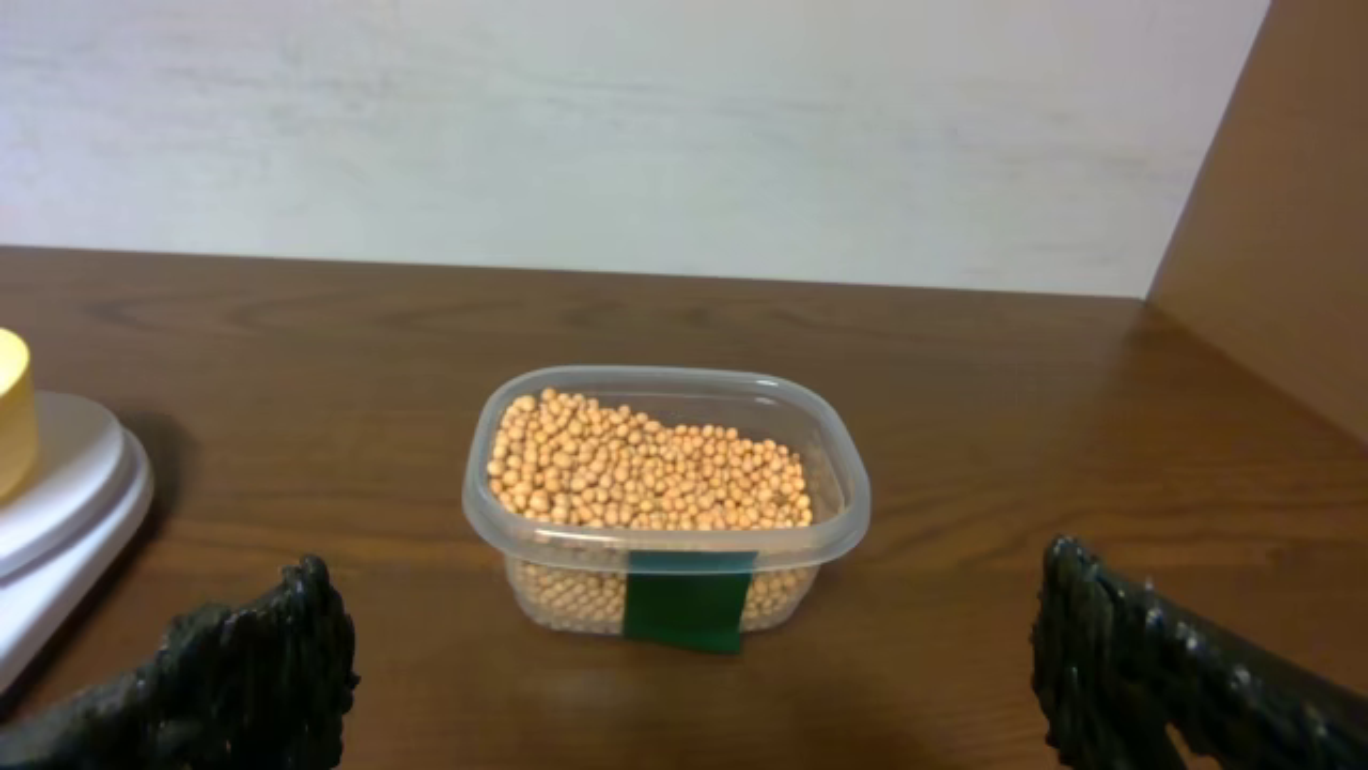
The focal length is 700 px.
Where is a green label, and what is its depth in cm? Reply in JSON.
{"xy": [687, 608], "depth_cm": 26.8}
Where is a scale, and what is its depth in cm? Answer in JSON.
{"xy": [73, 460], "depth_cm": 29.3}
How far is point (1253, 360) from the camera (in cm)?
56.8
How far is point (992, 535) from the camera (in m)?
0.361
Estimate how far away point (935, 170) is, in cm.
59.8
